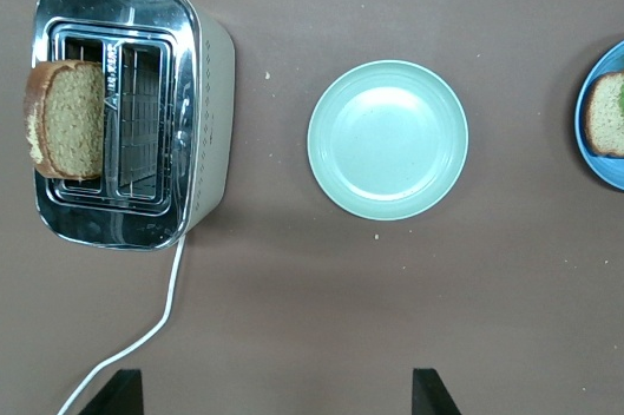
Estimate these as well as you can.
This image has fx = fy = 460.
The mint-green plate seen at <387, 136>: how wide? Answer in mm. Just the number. 198
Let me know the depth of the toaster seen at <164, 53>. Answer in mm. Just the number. 401
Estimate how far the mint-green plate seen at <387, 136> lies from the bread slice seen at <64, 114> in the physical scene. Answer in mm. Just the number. 365
